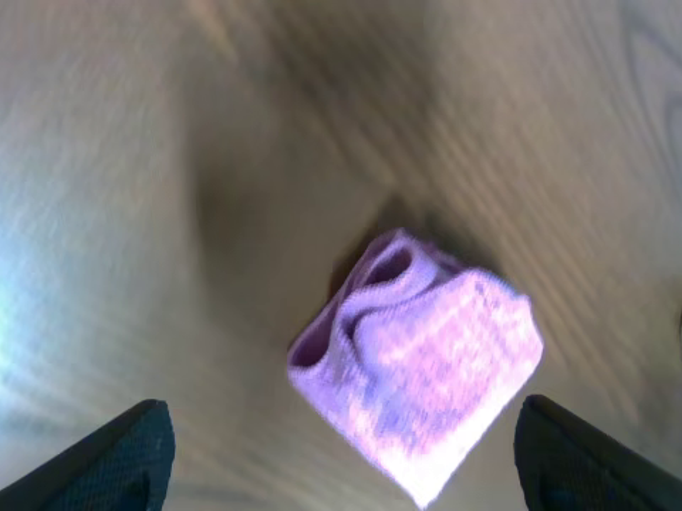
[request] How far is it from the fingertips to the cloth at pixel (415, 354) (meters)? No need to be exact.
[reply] 0.16 m
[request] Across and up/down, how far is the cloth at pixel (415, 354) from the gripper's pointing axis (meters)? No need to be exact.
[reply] right: 0.04 m, then down: 0.09 m
